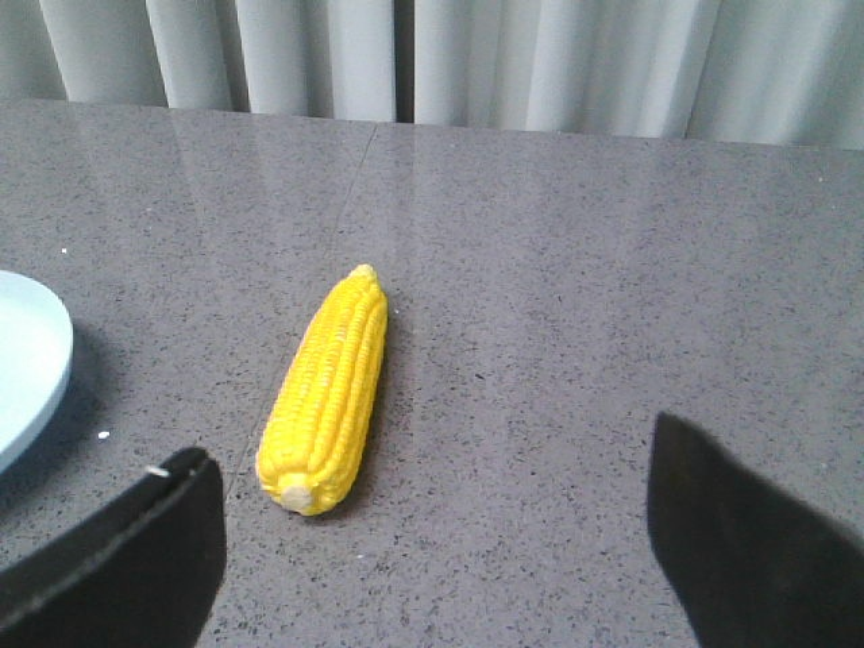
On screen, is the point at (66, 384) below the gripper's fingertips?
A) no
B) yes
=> A)
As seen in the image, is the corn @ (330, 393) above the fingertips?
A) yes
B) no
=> A)
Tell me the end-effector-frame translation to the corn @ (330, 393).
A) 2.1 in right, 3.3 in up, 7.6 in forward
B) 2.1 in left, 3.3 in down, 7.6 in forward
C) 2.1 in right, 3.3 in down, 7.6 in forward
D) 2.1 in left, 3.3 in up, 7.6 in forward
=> B)
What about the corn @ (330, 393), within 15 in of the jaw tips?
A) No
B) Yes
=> B)
